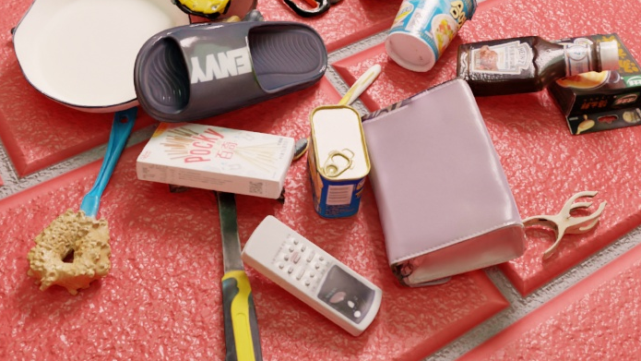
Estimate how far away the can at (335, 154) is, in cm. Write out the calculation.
Edges: (333, 105), (345, 217)
Real span across the view ≈ 12.5 cm
Span in the image = √((345 − 333)² + (217 − 105)²) = 113 px
Focal length ≈ 850 px
Distance from the camera = focal length × real span ÷ span in the image = 850 × 12.5 ÷ 113 = 94.0 cm
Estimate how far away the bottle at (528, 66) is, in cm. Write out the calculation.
Edges: (457, 70), (618, 57)
Real span across the view ≈ 20.1 cm
Span in the image = √((618 − 457)² + (70 − 57)²) = 162 px
Distance from the camera = focal length × real span ÷ span in the image = 850 × 20.1 ÷ 162 = 105.5 cm
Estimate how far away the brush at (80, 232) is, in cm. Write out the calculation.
Edges: (137, 109), (30, 276)
Real span across the view ≈ 21.5 cm
Span in the image = √((137 − 30)² + (276 − 109)²) = 198 px
Distance from the camera = focal length × real span ÷ span in the image = 850 × 21.5 ÷ 198 = 92.3 cm
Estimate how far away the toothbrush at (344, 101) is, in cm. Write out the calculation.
Edges: (379, 66), (293, 154)
Real span across the view ≈ 15.1 cm
Span in the image = √((379 − 293)² + (154 − 66)²) = 123 px
Distance from the camera = focal length × real span ÷ span in the image = 850 × 15.1 ÷ 123 = 104.3 cm
